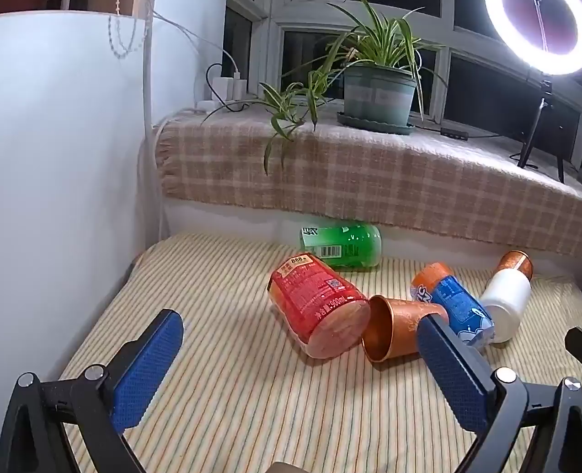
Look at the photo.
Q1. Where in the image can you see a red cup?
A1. column 319, row 305

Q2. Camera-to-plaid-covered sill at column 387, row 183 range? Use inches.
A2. 15.8

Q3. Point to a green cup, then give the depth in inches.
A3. column 342, row 246, 15.9 inches

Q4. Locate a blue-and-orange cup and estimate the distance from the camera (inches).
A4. column 456, row 302, 11.3 inches

